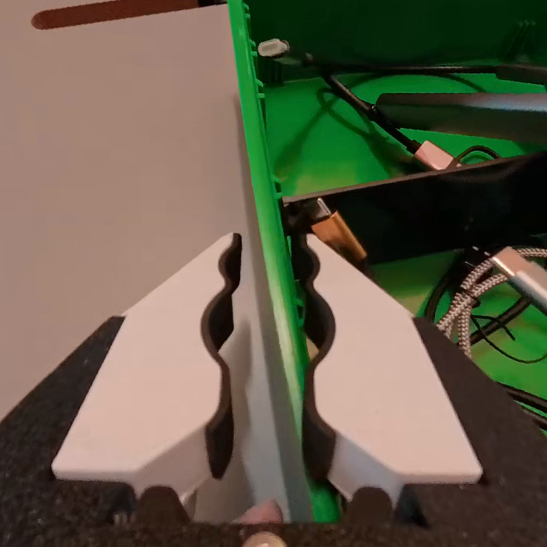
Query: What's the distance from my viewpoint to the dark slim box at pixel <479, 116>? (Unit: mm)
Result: 176 mm
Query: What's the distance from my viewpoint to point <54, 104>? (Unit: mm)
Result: 257 mm
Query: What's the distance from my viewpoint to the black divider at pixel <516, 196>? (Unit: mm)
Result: 173 mm
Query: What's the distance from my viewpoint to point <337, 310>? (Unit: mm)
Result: 97 mm
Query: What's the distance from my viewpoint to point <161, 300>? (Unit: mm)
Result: 101 mm
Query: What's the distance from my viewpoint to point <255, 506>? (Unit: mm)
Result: 170 mm
